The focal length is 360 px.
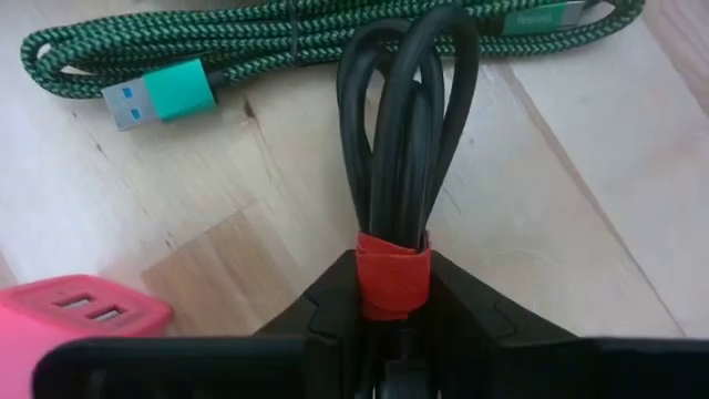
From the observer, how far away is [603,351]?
1.42 inches

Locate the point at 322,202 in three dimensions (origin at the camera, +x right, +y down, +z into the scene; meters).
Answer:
(-0.009, 0.000, 0.105)

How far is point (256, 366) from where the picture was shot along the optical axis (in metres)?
0.036

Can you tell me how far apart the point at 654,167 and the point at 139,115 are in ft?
0.488

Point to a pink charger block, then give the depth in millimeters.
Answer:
(76,321), 80 millimeters

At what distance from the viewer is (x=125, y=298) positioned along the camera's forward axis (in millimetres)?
98

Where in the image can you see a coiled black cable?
[404, 132]

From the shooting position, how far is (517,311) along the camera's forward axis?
0.068 m

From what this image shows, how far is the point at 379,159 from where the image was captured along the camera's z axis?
0.260 feet

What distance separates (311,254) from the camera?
0.345 feet

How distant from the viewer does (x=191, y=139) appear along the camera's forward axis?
10.5cm

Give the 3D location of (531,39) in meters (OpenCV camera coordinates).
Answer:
(0.050, -0.046, 0.101)

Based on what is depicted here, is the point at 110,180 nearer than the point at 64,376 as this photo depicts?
No

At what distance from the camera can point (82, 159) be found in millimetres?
105

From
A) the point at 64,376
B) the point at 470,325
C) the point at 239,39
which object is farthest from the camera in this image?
the point at 239,39

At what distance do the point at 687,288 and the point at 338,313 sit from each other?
0.108 metres

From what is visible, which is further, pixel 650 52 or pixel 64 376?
pixel 650 52

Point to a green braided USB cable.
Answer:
(277, 44)

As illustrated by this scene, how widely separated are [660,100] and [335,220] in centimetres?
10.3

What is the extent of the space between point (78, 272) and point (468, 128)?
0.122 meters
